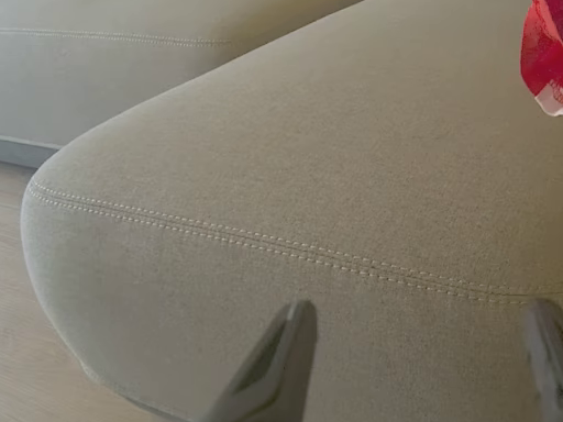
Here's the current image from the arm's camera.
how about the seat located at <352, 169>, is it farther than 210 millimeters from the camera
Reply YES or NO.
Answer: YES.
how far away is pixel <202, 297> from the camera in this shot
A rough figure will do.
Answer: 436 millimeters.
please estimate depth for pixel <114, 45>
A rough figure will do.
Answer: 1014 millimeters.
